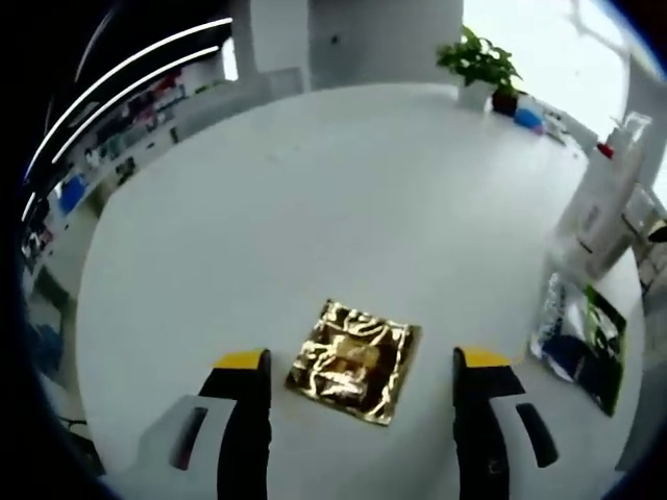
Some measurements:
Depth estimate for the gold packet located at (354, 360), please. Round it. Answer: around 0.12 m
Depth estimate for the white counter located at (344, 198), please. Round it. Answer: around 0.22 m
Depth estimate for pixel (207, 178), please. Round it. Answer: around 0.27 m
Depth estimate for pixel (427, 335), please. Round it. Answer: around 0.13 m
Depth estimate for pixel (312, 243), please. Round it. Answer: around 0.18 m
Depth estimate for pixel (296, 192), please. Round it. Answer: around 0.23 m
